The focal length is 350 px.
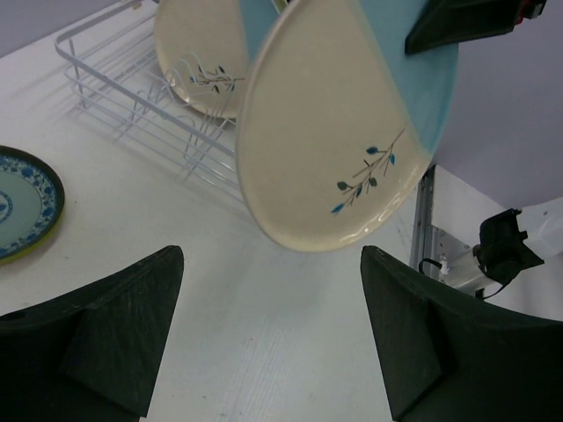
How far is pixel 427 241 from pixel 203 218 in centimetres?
42.2

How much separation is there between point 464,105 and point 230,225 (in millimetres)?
534

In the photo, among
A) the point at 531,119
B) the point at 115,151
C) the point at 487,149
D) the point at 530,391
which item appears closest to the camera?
the point at 530,391

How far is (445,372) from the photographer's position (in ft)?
0.235

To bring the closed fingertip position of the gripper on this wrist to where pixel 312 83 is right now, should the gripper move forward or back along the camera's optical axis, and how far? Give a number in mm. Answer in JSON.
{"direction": "forward", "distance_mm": 61}

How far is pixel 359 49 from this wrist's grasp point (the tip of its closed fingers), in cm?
14.8

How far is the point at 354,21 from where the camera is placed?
201 mm

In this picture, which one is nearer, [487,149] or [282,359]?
[282,359]

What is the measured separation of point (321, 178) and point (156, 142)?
0.344 metres

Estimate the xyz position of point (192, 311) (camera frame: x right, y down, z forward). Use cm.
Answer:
(-10.8, 11.3, 40.4)

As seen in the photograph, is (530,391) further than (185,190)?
No

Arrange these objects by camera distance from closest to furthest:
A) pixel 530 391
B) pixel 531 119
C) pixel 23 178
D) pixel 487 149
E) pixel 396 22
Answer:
pixel 530 391 → pixel 396 22 → pixel 23 178 → pixel 531 119 → pixel 487 149

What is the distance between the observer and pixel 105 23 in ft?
1.943

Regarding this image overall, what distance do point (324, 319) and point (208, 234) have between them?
19.7cm

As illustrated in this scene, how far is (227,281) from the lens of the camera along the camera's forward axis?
0.442 metres

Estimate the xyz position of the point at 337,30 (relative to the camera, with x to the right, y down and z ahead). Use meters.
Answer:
(0.031, -0.107, 0.198)

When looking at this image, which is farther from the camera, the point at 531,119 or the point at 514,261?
the point at 531,119

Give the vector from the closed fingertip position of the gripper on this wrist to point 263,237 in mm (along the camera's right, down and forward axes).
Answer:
(-24, 16, 351)

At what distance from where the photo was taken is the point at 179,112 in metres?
0.555

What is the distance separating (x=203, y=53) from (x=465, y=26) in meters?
0.365

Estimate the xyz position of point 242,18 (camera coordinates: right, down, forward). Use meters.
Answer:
(-0.056, -0.267, 0.462)

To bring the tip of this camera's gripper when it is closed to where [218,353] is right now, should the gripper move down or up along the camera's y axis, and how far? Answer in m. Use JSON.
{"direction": "down", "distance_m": 0.142}

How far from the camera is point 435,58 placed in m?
0.259

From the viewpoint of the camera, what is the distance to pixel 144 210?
17.49 inches

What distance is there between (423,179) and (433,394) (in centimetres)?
75.2

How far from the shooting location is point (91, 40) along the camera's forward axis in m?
0.559

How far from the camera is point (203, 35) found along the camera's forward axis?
0.481 meters
